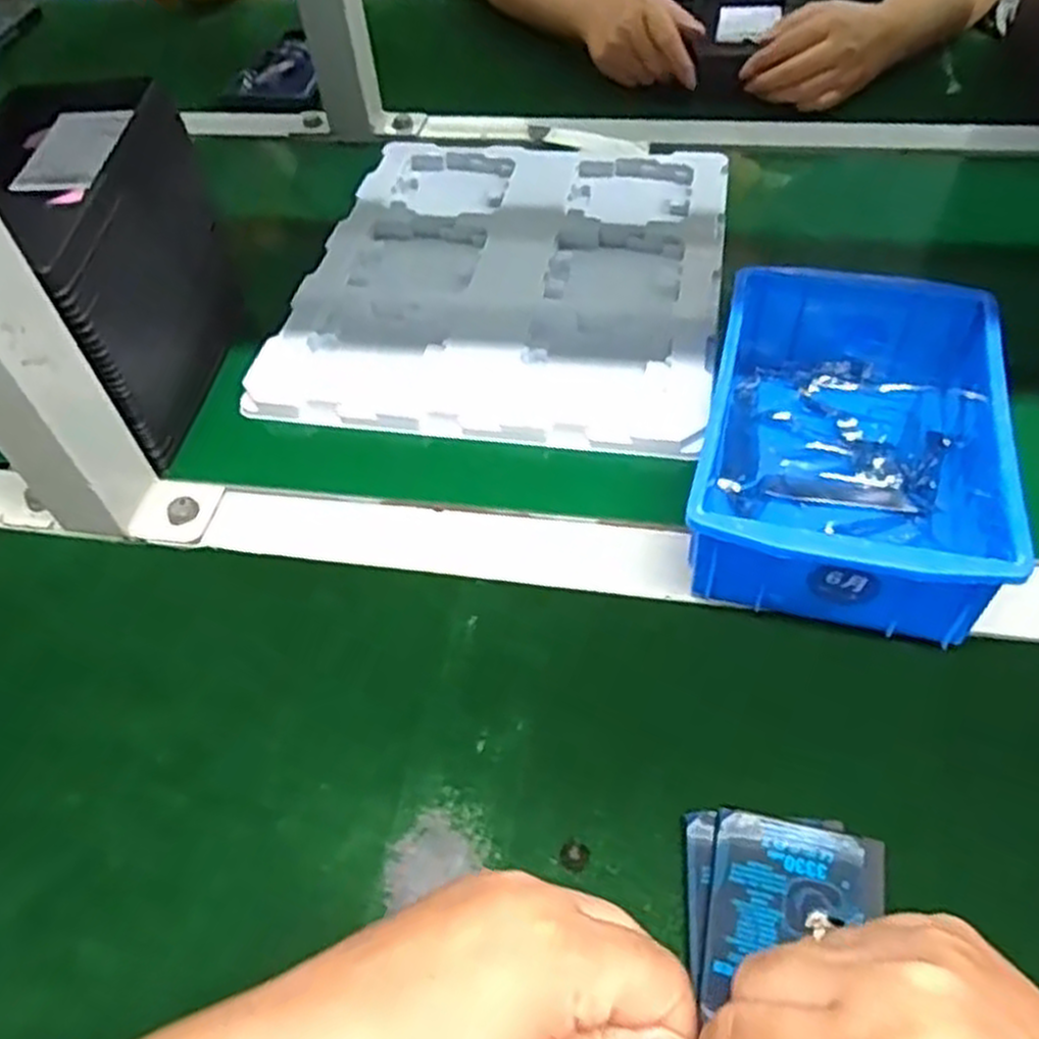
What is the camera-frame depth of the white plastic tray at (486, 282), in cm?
56.3
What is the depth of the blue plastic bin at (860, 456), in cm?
40.3
